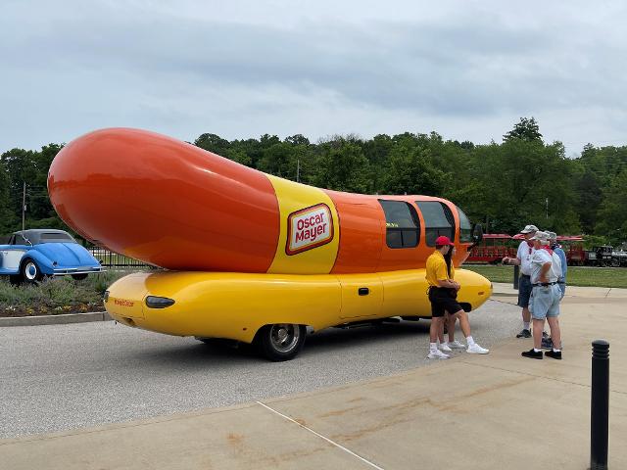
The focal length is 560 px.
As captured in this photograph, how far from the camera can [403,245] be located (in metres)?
8.80

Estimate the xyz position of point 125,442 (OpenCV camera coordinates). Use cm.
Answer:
(-144, 159, 430)

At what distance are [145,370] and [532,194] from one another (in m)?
48.0

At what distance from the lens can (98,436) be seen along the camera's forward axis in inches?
174

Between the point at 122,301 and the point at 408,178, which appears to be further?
the point at 408,178

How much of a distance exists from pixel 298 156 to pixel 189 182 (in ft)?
220

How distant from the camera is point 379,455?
13.4 feet

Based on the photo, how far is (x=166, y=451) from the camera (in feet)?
13.5

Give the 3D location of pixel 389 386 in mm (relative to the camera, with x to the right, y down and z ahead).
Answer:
(801, 1597, 5910)

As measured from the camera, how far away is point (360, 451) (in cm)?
415

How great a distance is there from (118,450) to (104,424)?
0.72 meters

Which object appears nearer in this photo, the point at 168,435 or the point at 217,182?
the point at 168,435

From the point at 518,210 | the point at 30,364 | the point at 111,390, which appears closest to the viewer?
the point at 111,390

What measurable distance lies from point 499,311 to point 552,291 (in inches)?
206

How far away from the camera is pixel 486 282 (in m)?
9.77

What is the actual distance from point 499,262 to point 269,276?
35.3 m

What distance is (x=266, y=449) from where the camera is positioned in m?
4.18

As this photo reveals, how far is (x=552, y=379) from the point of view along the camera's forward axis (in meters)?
6.23

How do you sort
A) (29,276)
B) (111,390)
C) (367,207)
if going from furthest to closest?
(29,276) → (367,207) → (111,390)

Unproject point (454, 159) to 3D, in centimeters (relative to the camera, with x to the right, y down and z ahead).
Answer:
(1368, -739, 5453)

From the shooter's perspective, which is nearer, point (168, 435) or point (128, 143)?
point (168, 435)

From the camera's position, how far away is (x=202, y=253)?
263 inches

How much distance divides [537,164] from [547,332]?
144 feet
